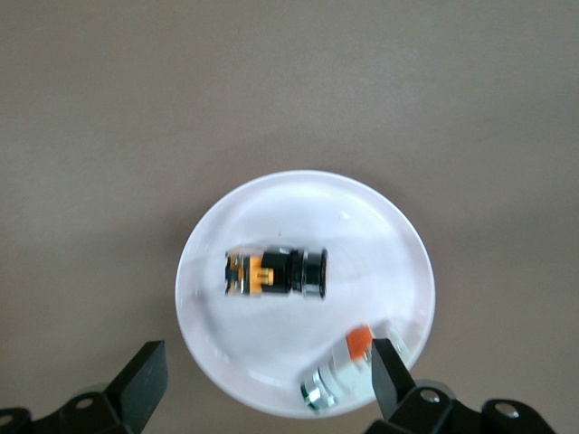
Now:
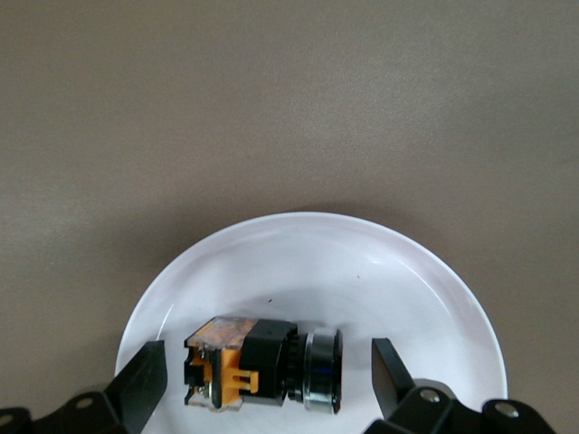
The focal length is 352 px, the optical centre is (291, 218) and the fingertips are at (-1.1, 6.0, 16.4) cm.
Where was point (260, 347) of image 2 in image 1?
[274, 257]
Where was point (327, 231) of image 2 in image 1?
[318, 185]
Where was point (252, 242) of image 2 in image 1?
[267, 194]
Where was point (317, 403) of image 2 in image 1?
[310, 293]
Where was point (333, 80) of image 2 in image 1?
[324, 83]
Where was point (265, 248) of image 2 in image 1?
[276, 197]
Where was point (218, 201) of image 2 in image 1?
[244, 165]
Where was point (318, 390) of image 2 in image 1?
[311, 283]
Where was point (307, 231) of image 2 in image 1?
[304, 185]
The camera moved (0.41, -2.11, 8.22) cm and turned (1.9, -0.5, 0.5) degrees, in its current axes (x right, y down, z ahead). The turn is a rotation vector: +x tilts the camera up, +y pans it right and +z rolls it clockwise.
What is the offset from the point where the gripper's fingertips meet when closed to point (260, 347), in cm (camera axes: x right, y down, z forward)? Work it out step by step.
In image 1: (274, 257)
Lens distortion: small
Without the rotation = (274, 257) rotated by (-1.9, 0.5, -0.5) degrees = (277, 269)
Disparity in y = 269 - 347 = -78 px
Pixels from centre = 269 - 218 = 51 px
Depth = (focal length * move down - pixels from centre * move ahead) / disparity = (352 * (-2.11) - 51 * 8.22) / (-78) = (-742.72 - 419.22) / (-78) = -1161.94 / (-78) = 14.9 cm
Right of the camera = (x - centre x) * depth / focal length = (260 - 291) * 14.9 / 352 = -1.3 cm
Down from the camera = (y - centre y) * depth / focal length = (347 - 218) * 14.9 / 352 = 5.5 cm
Offset = (right, down, depth) - fingertips = (-1.3, 5.5, 14.9) - (-1.1, 6.0, 16.4) = (-0.2, -0.5, -1.5) cm
If I closed now, would that point be between the fingertips? yes
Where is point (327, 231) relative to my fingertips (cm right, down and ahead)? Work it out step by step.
In image 1: (318, 185)
Lens distortion: small
Without the rotation = (318, 185) rotated by (-1.9, 0.5, -0.5) degrees = (321, 196)
Disparity in y = 196 - 231 = -35 px
Pixels from centre = 196 - 218 = -22 px
Depth = (focal length * move down - pixels from centre * move ahead) / disparity = (352 * (-2.11) - (-22) * 8.22) / (-35) = (-742.72 - (-180.84)) / (-35) = -561.88 / (-35) = 16.1 cm
Right of the camera = (x - centre x) * depth / focal length = (327 - 291) * 16.1 / 352 = 1.6 cm
Down from the camera = (y - centre y) * depth / focal length = (231 - 218) * 16.1 / 352 = 0.6 cm
Offset = (right, down, depth) - fingertips = (1.6, 0.6, 16.1) - (-1.1, 6.0, 16.4) = (2.7, -5.4, -0.3) cm
If I closed now, would that point be between the fingertips? no
